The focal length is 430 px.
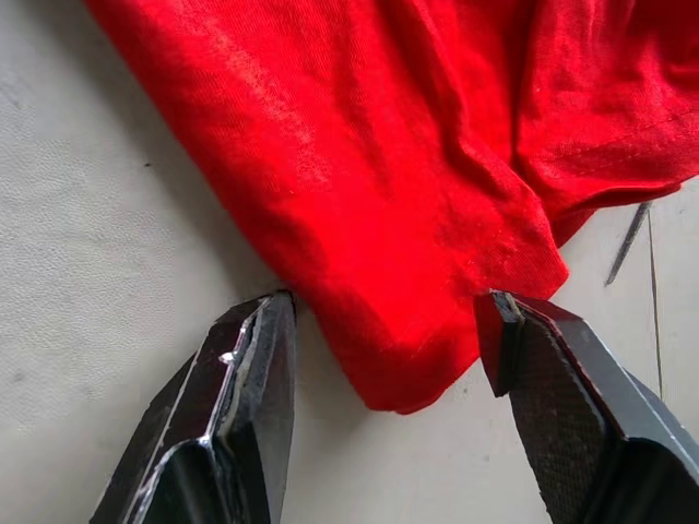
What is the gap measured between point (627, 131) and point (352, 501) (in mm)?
144

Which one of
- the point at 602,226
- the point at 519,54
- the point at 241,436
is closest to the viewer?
the point at 241,436

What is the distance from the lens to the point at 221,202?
0.287ft

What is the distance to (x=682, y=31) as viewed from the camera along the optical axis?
5.69 inches

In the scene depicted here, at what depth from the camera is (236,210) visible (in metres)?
0.090

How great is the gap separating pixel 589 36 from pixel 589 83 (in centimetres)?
1.4

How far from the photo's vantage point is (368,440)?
0.122 m

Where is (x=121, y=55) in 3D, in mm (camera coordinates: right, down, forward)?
(-41, -37, 77)

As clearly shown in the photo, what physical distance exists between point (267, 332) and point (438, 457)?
0.089 meters

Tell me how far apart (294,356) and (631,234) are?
149 millimetres

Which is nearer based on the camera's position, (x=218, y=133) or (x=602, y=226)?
(x=218, y=133)

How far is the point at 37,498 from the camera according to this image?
0.275 feet

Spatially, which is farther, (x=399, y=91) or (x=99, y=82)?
(x=399, y=91)

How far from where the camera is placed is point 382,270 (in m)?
0.104

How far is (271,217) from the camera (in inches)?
3.50

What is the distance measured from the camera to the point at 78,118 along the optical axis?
8.0 centimetres

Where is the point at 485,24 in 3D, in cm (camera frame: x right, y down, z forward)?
(3.9, -6.7, 12.1)

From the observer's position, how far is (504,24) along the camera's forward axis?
123 millimetres

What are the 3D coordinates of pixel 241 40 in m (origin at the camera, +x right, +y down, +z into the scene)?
(-0.020, -0.041, 0.080)

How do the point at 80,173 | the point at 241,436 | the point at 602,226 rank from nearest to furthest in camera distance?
1. the point at 241,436
2. the point at 80,173
3. the point at 602,226

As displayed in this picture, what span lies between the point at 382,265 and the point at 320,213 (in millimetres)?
22

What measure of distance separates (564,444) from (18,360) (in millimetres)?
99
